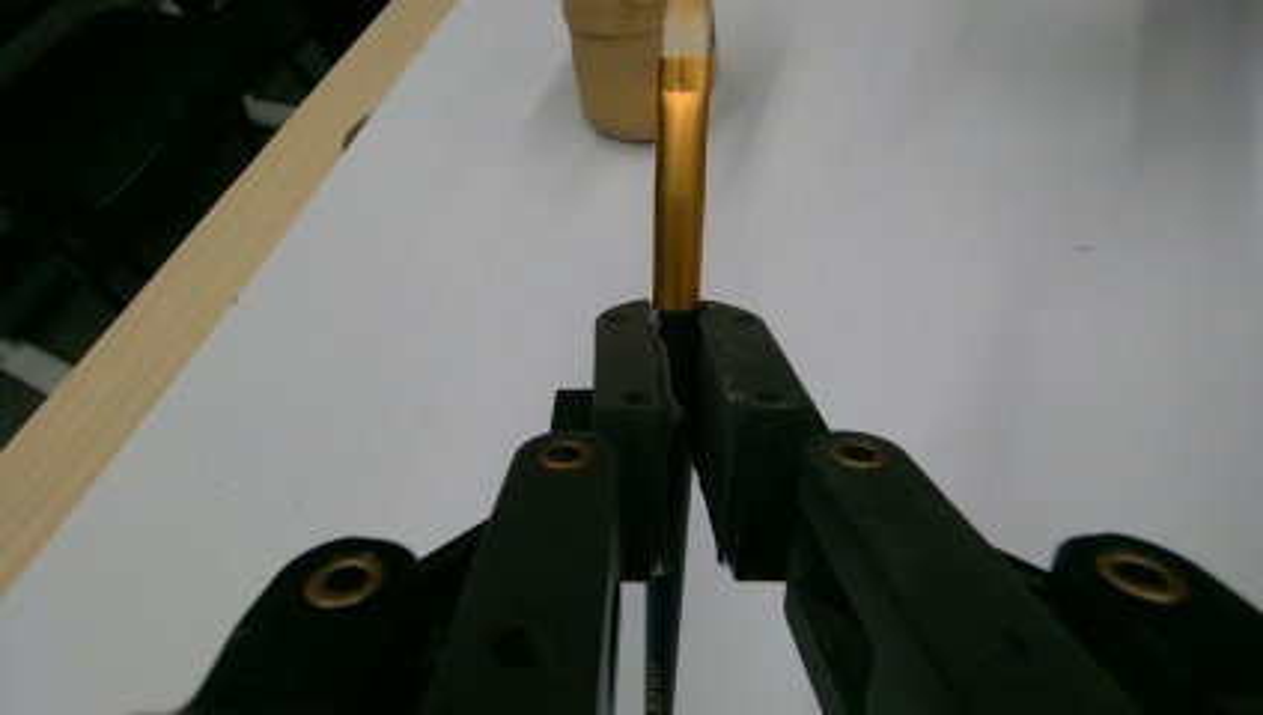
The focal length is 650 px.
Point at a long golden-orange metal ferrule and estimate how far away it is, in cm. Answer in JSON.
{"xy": [677, 195], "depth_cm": 8.6}
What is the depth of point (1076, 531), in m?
0.203
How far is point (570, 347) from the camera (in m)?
0.277
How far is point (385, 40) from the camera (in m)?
0.472
